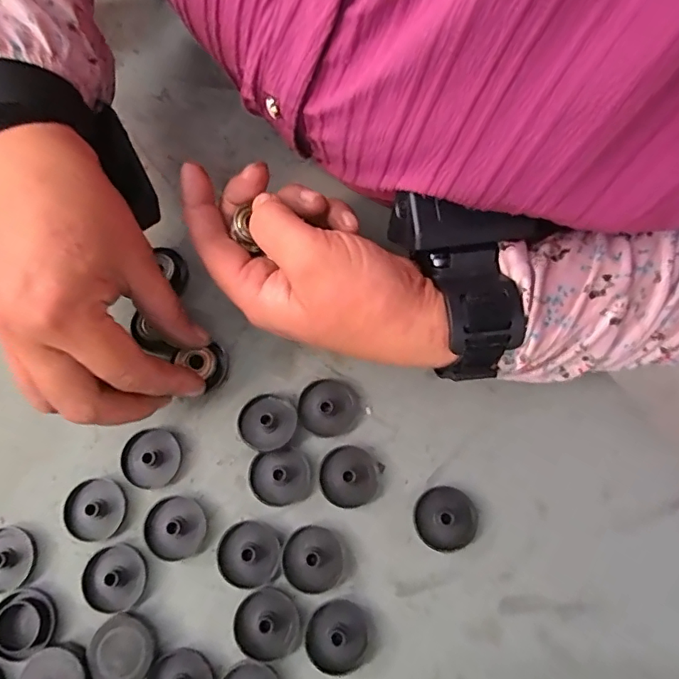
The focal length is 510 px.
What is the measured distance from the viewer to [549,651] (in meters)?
0.262

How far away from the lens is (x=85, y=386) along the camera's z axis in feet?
0.773

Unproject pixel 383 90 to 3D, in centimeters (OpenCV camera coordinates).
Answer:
(1.7, -9.8, 20.1)

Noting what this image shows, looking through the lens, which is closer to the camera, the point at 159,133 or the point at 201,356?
the point at 201,356

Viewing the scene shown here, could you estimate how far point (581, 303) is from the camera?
0.247m

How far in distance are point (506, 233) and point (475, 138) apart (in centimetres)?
6.9

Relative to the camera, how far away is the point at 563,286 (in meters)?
0.250

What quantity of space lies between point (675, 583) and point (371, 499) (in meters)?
0.161

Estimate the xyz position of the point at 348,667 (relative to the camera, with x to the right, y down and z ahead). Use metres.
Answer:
(0.004, 0.164, 0.254)

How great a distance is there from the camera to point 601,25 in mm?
161

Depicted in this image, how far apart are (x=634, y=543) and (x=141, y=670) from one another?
26.2cm

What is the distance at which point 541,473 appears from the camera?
287 millimetres

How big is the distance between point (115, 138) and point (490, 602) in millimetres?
315

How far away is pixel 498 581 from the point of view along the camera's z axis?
270 millimetres

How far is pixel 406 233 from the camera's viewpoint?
252 millimetres

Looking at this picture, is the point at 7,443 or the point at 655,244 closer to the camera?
the point at 655,244

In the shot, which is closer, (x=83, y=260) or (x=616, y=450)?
(x=83, y=260)

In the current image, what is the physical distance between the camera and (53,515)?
27.6 centimetres

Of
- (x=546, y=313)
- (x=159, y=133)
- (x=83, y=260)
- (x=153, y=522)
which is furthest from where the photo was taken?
(x=159, y=133)

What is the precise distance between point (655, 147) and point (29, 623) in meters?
0.358

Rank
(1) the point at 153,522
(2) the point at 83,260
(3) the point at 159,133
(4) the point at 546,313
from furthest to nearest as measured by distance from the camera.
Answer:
(3) the point at 159,133, (1) the point at 153,522, (4) the point at 546,313, (2) the point at 83,260

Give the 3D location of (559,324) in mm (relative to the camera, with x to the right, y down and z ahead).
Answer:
(105, -7, 245)
